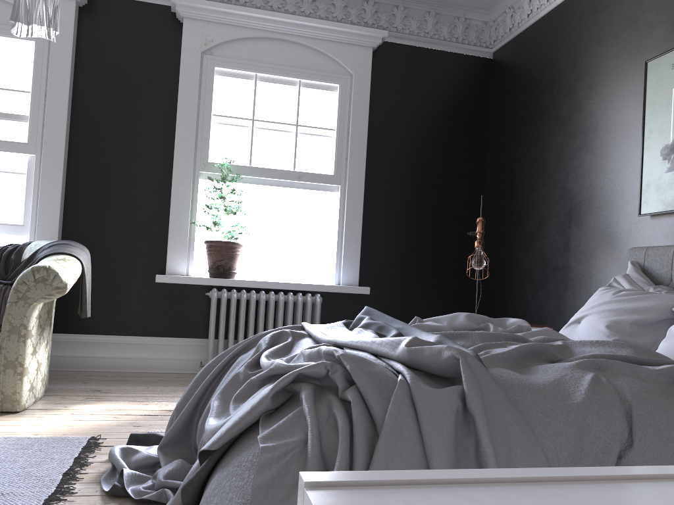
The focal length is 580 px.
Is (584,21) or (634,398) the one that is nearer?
(634,398)

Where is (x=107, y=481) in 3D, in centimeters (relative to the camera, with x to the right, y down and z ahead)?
(-101, 96, 256)

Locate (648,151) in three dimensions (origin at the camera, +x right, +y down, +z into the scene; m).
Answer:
(2.11, -0.76, 3.95)

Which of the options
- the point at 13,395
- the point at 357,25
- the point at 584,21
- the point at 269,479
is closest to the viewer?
the point at 269,479

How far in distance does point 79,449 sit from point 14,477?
0.46 meters

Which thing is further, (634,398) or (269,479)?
(634,398)

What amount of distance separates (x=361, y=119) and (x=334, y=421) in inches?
181

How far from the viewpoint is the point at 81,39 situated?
17.5ft

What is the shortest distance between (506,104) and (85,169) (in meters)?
4.15

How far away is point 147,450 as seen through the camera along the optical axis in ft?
9.49

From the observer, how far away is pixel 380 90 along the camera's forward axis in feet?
19.7

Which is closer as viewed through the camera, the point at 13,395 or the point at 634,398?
the point at 634,398

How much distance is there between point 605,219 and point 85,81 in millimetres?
4632

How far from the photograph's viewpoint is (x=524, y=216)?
5499 mm

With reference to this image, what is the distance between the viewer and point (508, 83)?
19.5 ft

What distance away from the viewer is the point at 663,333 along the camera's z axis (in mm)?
3097

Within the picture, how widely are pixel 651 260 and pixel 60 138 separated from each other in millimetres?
4797

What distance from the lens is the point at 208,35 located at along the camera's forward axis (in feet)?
18.0

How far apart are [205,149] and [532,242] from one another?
3154 millimetres

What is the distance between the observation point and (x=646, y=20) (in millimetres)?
4122

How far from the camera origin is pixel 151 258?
5.46 metres

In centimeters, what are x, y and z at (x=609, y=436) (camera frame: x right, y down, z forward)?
(84, 53, 180)

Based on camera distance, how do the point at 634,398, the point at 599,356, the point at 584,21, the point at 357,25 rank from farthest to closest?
the point at 357,25 > the point at 584,21 > the point at 599,356 > the point at 634,398
